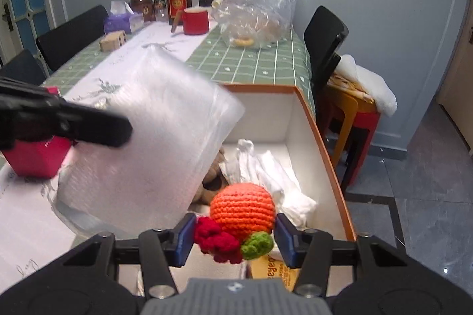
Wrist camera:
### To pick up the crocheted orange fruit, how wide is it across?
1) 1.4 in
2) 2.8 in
1

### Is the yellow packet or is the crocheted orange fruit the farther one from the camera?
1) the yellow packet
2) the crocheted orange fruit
1

